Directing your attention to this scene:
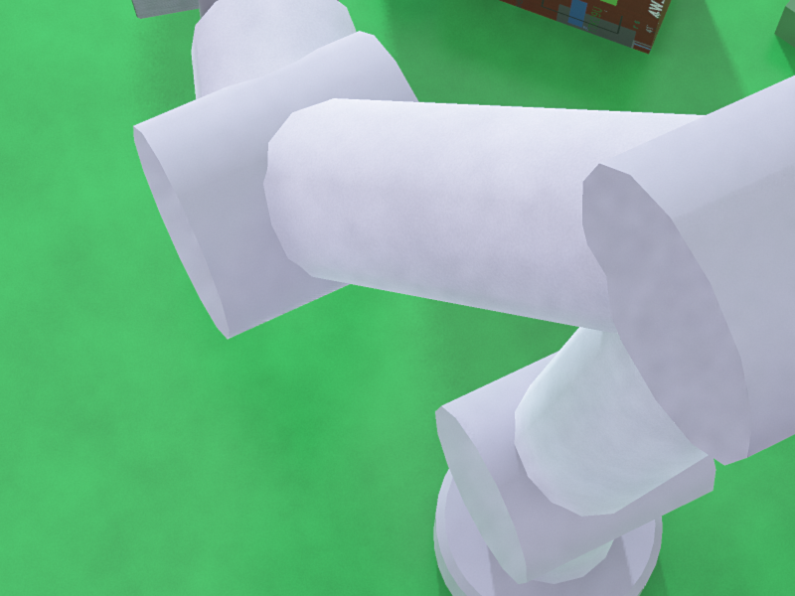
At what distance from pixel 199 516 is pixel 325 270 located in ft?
1.03

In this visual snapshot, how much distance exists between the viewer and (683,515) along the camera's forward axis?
904 millimetres

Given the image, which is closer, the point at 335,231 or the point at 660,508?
the point at 335,231

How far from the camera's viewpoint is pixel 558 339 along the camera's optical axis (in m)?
0.94

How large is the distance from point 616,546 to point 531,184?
15.28 inches

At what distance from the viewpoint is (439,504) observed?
0.87m

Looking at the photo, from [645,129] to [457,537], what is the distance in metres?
0.41

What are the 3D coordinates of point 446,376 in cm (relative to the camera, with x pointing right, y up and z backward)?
(2.5, -4.0, -93.0)

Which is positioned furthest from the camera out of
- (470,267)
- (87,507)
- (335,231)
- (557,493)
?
(87,507)

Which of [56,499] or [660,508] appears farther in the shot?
[56,499]

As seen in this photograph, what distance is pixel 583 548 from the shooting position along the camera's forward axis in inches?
29.60

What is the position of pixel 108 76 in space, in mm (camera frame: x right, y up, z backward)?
(-155, 119, -993)

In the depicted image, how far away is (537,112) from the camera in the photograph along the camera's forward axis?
1.759ft

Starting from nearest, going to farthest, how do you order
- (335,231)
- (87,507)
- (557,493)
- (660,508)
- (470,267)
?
(470,267)
(335,231)
(557,493)
(660,508)
(87,507)

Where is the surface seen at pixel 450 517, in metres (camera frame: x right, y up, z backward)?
(0.025, -0.103, -0.865)

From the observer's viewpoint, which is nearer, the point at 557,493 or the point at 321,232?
the point at 321,232

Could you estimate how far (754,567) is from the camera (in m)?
0.89

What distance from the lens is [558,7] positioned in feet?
3.28

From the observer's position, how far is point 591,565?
84.6 cm

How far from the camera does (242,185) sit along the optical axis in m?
0.61

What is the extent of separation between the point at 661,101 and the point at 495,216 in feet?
1.63

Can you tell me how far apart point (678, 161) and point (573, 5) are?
0.57 m

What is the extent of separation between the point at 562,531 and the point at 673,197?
33.1 cm
